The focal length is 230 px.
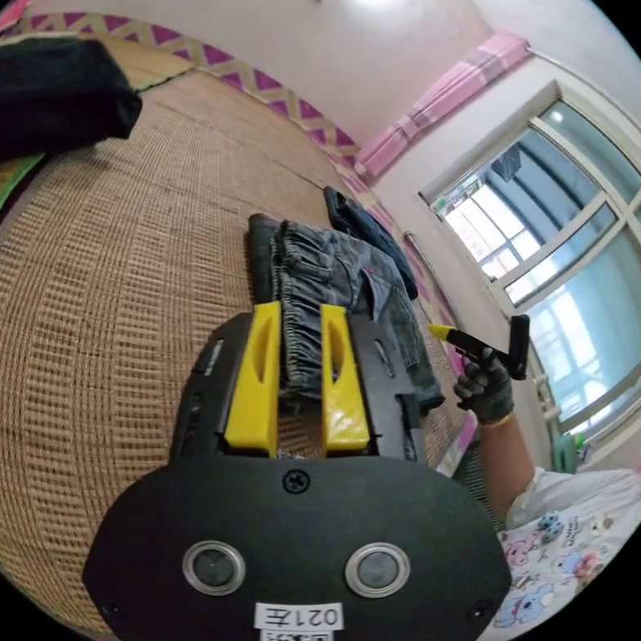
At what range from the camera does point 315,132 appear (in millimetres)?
1485

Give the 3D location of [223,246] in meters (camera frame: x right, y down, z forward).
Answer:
(-0.125, -0.094, 0.273)

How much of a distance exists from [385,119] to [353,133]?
1.064 feet

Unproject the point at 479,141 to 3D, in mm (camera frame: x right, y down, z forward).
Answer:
(1186, -1254, 1131)

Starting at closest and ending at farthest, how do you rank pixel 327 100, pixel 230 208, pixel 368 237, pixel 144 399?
pixel 144 399 < pixel 230 208 < pixel 368 237 < pixel 327 100

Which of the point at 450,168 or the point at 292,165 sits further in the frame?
the point at 450,168

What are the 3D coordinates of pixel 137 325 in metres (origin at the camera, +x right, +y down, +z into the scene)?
(-0.152, 0.006, 0.157)

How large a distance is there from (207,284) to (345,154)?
2096 millimetres

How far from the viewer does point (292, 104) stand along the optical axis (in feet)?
4.043

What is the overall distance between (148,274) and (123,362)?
91 mm

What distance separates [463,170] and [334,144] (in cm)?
106.8

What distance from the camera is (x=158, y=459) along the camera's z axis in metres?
0.124

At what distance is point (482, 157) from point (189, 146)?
1.928 meters

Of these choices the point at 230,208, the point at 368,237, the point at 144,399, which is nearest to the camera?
the point at 144,399

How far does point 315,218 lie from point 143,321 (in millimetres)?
463

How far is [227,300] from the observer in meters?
0.240

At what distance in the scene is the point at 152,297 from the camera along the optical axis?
0.178 metres

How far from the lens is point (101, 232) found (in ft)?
0.512

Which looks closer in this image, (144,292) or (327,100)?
(144,292)

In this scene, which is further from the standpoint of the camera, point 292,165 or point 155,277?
point 292,165

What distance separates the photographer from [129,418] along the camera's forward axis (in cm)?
12.2

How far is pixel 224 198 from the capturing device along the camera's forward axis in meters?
0.322

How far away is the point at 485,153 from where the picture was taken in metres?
1.193
